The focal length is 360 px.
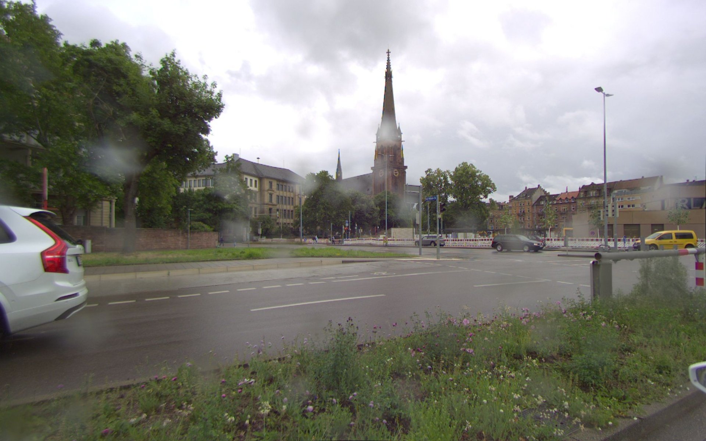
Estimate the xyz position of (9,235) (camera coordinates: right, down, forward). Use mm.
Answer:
(-3836, 132, 4013)

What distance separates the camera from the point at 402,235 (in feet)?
206

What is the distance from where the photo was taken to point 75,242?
4.32 m

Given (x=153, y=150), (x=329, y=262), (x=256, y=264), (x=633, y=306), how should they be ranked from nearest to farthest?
(x=633, y=306) < (x=256, y=264) < (x=329, y=262) < (x=153, y=150)

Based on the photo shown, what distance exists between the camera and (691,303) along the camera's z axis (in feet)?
20.1

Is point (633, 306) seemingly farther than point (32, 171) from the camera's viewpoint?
No

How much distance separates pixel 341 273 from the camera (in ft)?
39.3

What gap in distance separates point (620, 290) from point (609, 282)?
0.41 meters

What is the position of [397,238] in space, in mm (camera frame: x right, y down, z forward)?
(6520, 2272, 56513)

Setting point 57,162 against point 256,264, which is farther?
point 57,162

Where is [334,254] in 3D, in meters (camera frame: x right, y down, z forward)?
(-1.11, 1.60, 19.16)

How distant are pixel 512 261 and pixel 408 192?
12.5 m

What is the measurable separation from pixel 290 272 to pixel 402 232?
50836mm

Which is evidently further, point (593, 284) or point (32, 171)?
point (32, 171)

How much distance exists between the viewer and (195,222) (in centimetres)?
4740

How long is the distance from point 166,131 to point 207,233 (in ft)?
113

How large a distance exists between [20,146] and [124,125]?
102ft

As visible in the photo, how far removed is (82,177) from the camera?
28.3 m

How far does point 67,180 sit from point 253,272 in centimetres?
2522

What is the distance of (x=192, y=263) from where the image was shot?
14.5m

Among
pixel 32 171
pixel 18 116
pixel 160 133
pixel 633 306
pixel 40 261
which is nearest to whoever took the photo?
pixel 40 261

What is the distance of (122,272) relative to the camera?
4513 millimetres

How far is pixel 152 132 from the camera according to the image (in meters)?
17.2
